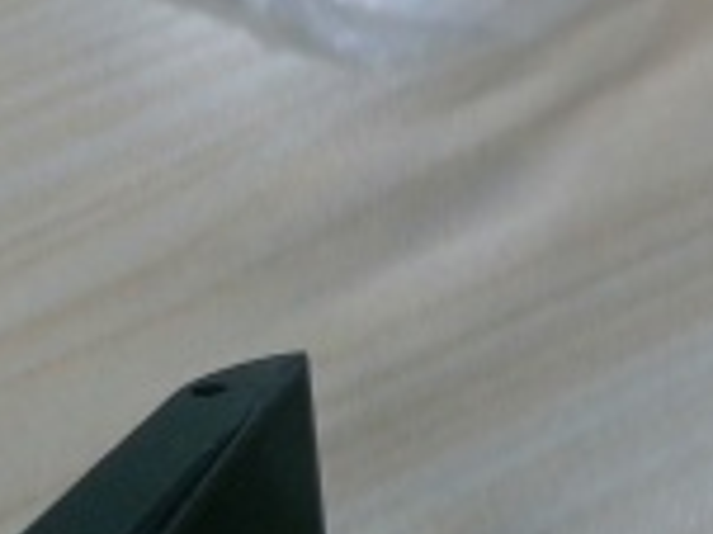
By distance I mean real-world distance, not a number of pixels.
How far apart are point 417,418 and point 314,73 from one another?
6.5 cm

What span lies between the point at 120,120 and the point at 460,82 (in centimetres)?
5.4

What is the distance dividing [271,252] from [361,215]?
0.014m

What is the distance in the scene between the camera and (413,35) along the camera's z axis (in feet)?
0.556

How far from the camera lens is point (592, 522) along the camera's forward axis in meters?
0.116

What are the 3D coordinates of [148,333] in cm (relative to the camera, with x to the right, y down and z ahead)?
(-2.7, 0.9, 14.9)

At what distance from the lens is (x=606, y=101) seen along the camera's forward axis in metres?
0.151

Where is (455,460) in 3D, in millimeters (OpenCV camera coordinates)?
(12, 24, 125)

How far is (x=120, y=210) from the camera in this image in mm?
164

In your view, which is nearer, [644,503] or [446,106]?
[644,503]

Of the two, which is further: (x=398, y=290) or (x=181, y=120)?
(x=181, y=120)

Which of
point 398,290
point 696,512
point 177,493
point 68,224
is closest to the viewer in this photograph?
point 177,493

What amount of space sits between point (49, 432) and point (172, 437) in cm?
6.6

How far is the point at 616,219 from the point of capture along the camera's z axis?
139mm

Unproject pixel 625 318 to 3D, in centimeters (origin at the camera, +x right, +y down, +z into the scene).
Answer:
(3.5, 0.7, 13.0)

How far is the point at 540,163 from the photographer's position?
0.148 metres

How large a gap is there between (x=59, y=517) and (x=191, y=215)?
0.089 meters

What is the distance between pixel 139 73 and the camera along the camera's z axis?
0.180 m

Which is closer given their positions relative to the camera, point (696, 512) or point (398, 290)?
point (696, 512)

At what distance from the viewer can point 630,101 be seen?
0.150 metres

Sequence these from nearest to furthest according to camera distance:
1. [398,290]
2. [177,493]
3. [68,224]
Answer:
[177,493] → [398,290] → [68,224]

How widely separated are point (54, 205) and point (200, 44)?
0.117 feet

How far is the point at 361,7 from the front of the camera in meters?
0.176
